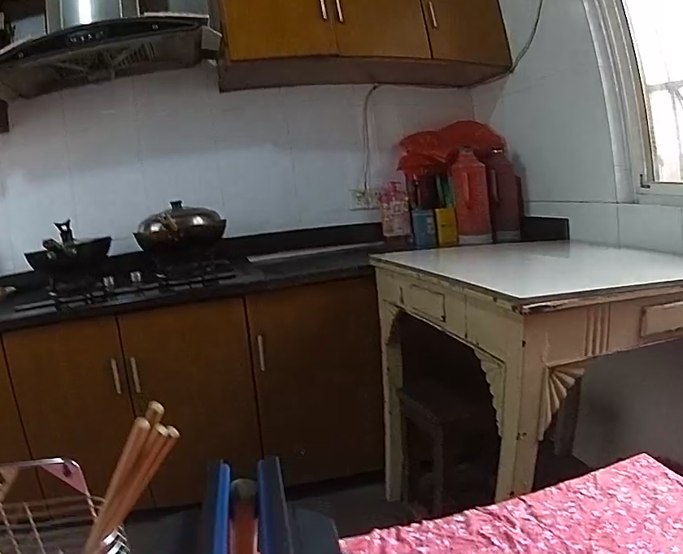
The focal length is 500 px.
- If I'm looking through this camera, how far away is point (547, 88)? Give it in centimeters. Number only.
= 161.2
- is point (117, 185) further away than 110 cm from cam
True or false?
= true
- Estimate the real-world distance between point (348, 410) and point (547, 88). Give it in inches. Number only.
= 52.1
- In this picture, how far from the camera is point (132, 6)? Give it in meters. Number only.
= 1.423
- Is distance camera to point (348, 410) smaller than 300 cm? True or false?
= true
